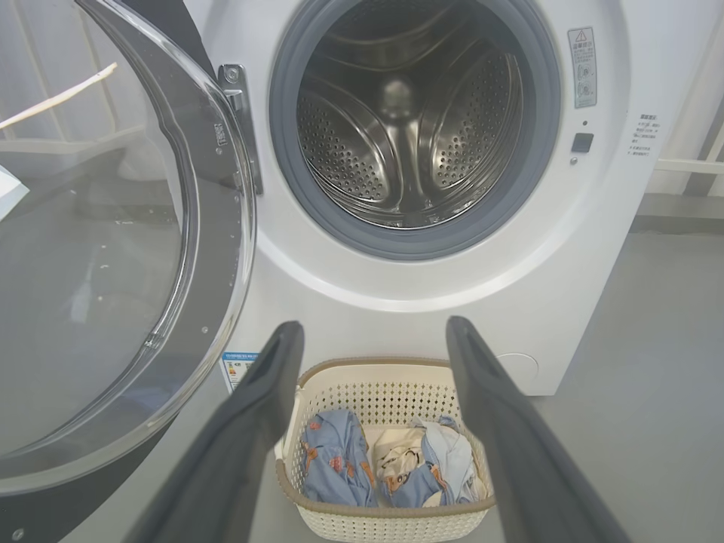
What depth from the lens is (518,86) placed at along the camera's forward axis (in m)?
0.40

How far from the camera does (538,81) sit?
0.38m

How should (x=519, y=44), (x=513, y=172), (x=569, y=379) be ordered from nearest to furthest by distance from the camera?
(x=519, y=44), (x=513, y=172), (x=569, y=379)

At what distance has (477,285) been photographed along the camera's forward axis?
1.710 feet

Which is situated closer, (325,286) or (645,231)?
(325,286)

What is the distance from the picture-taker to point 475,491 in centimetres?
47.5

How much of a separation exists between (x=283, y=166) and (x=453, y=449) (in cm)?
42.3

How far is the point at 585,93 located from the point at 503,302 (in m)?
0.28

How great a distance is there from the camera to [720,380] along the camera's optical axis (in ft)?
2.23

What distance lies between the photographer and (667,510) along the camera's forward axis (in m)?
0.49

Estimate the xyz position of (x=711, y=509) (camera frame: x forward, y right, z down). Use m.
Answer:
(0.483, 0.494, 0.339)

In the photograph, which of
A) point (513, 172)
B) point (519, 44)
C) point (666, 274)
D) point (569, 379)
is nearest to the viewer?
point (519, 44)

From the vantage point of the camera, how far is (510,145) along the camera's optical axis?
17.42 inches

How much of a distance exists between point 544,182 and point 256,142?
340 millimetres

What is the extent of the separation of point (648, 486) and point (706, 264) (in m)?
0.92

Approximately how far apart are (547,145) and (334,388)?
0.44 meters

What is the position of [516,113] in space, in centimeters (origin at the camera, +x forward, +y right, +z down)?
(42.2, 18.1, -18.5)

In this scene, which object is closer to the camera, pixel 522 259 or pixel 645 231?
pixel 522 259

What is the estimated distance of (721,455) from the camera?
0.55m

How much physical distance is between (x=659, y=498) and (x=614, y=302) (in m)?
0.51

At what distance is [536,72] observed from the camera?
1.219 ft

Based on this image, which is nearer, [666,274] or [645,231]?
[666,274]

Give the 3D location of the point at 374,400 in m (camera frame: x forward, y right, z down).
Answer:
(0.591, 0.019, 0.202)
